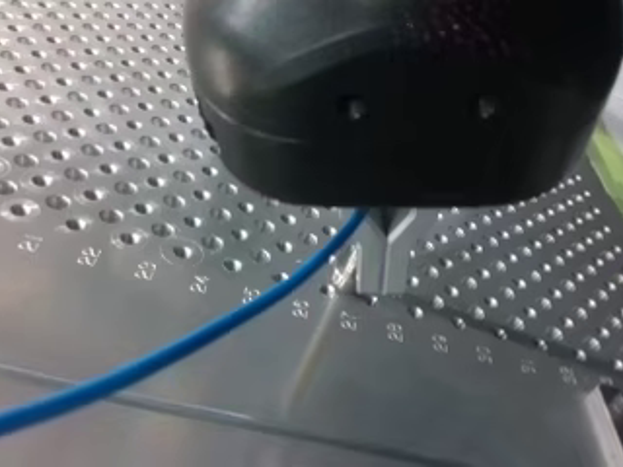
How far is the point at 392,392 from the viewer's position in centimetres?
21.2

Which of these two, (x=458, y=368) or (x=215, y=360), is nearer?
(x=215, y=360)

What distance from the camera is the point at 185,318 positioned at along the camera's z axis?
210 mm

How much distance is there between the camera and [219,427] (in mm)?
181

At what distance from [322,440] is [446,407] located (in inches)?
2.09

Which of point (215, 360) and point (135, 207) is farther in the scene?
point (135, 207)

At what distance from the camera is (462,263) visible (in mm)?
288

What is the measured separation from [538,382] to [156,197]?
177mm

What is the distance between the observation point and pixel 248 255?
245mm

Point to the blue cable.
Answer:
(211,325)

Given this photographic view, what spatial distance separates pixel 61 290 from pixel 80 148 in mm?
85

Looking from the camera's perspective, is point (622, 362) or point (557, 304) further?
point (557, 304)

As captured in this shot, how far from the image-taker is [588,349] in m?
0.27

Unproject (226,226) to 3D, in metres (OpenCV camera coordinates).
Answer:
(-0.036, -0.003, 0.254)

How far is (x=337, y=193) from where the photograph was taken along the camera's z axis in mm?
92

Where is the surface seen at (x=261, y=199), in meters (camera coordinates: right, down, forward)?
(-0.023, -0.016, 0.278)

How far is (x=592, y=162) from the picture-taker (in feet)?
1.46

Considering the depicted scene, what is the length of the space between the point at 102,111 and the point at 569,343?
245 millimetres
